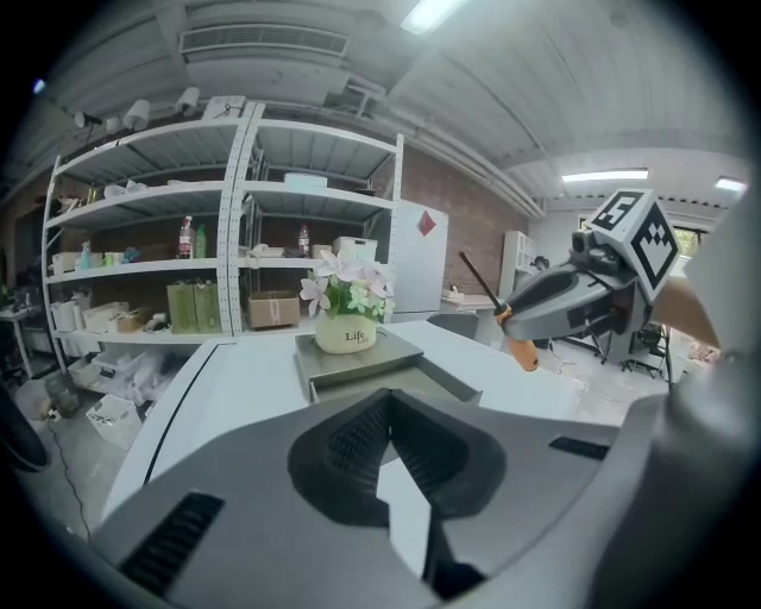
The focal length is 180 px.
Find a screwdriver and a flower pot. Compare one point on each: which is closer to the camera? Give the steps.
Screwdriver: pixel (524, 350), depth ≈ 16.0 cm
Flower pot: pixel (339, 334), depth ≈ 32.2 cm
Comparison: 16.0 < 32.2
Closer to the camera: screwdriver
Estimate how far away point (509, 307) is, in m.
0.157
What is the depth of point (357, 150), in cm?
104.5
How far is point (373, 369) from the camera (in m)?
0.318
